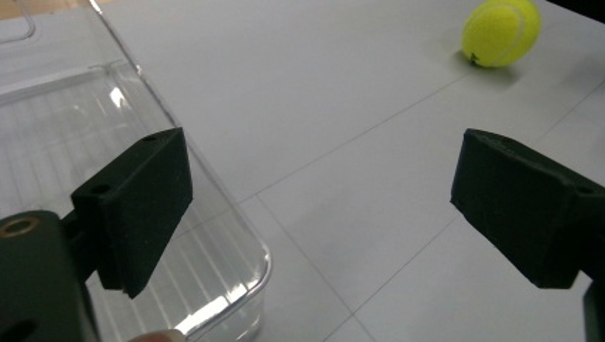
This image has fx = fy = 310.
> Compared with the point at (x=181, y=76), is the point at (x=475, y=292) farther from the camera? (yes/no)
No
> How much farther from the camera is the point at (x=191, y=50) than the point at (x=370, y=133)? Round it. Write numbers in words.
Four centimetres
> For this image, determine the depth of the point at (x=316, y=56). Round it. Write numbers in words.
Thirty-one centimetres
